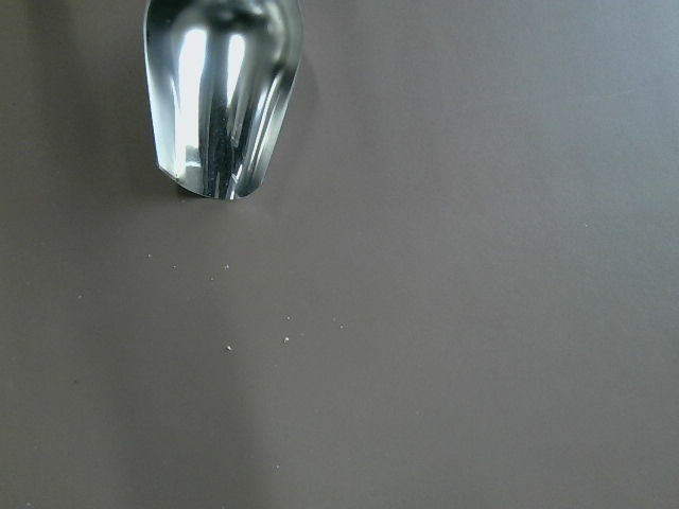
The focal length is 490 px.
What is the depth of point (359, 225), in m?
0.337
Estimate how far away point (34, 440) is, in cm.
33.1
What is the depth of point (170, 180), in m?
0.335
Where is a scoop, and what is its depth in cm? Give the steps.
Pixel: (223, 95)
Edges: (149, 100), (289, 100)
Size in pixels = 289 - 149 = 140 px
True size: about 8.7 cm
Distance = focal length * true size / size in pixels = 490 * 8.7 / 140 = 30.4 cm
